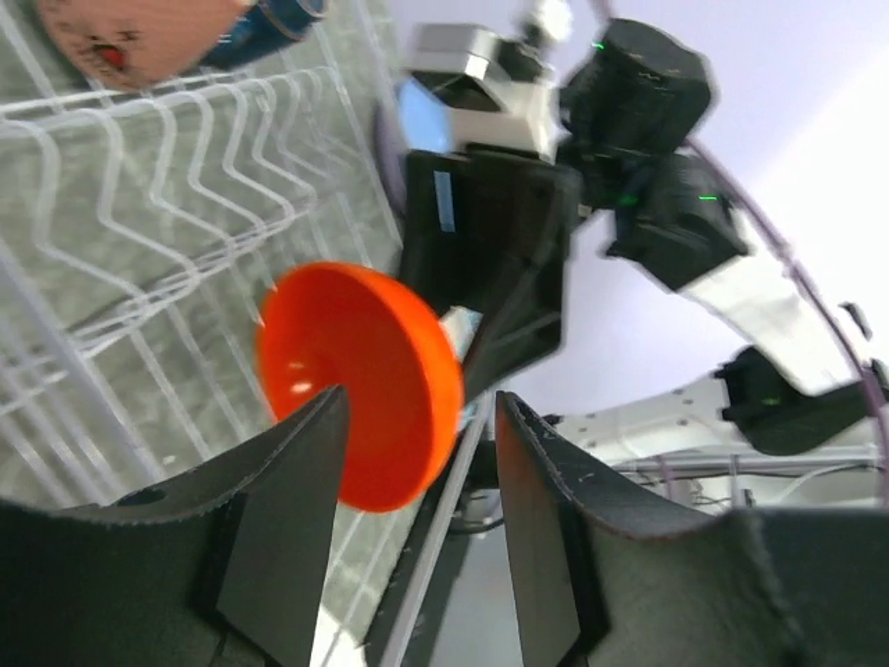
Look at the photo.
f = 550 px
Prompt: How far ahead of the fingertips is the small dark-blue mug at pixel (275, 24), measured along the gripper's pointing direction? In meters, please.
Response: Something like 0.273 meters.

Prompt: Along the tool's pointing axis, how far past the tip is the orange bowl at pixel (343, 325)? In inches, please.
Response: Close to 3.0 inches.

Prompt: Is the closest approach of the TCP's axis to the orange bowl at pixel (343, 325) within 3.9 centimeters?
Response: No

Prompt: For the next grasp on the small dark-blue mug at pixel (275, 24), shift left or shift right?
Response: Hmm, left.

